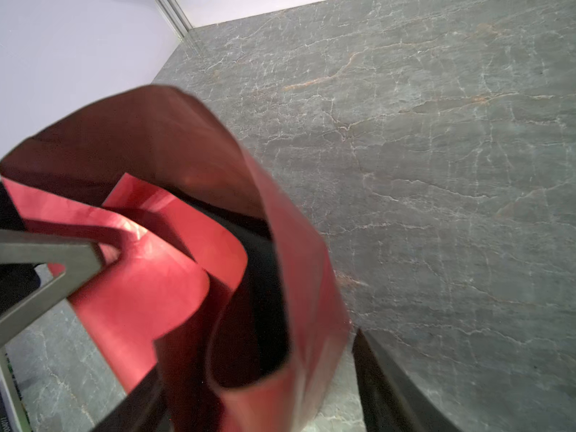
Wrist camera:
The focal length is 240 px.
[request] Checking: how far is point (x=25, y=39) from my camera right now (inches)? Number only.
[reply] 16.0
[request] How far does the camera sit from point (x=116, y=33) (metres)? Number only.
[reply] 0.511
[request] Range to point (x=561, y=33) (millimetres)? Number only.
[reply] 238
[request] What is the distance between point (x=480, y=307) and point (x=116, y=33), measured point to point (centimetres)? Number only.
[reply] 75.8
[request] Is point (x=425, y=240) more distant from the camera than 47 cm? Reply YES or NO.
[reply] NO
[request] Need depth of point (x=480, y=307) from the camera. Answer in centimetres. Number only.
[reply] 17.9
